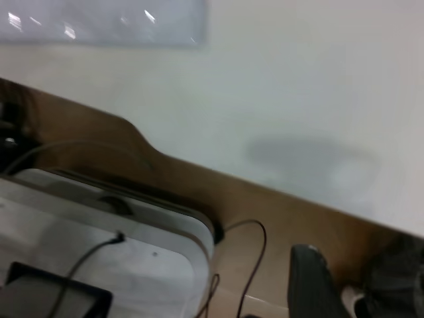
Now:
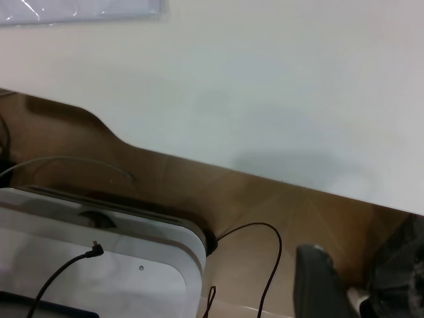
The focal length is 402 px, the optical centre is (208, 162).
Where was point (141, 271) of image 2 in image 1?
[155, 257]
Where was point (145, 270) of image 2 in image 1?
[158, 257]
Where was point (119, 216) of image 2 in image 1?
[137, 204]
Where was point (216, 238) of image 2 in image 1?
[224, 230]
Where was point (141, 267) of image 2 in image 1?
[155, 254]
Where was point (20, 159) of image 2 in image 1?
[47, 140]
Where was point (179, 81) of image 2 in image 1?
[209, 103]
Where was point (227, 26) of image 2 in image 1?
[255, 59]
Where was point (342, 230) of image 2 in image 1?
[345, 233]
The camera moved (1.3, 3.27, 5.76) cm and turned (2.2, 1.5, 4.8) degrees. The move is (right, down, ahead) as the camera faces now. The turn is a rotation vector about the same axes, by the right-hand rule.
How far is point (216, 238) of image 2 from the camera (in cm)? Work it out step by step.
Same point in image 1: (224, 230)
Lens distortion: small
Corrected for the turn = (224, 230) rotated by (-2.2, -1.5, -4.8) degrees = (220, 245)
Disparity in y = 245 − 238 = 7 px, too small to triangulate
Depth ≈ 124.7 cm
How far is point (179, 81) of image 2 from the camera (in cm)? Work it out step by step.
Same point in image 1: (209, 103)
Lens distortion: small
Corrected for the turn = (209, 103) rotated by (-2.2, -1.5, -4.8) degrees = (194, 119)
Disparity in y = 119 − 81 = 38 px
Pixels from centre = 119 − 162 = -43 px
Depth = (focal length × move down − pixels from centre × move ahead) / disparity = (402 × 3.27 − (-43) × 5.76) / 38 = (1314.54 − (-247.68)) / 38 = 1562.22 / 38 = 41.1 cm
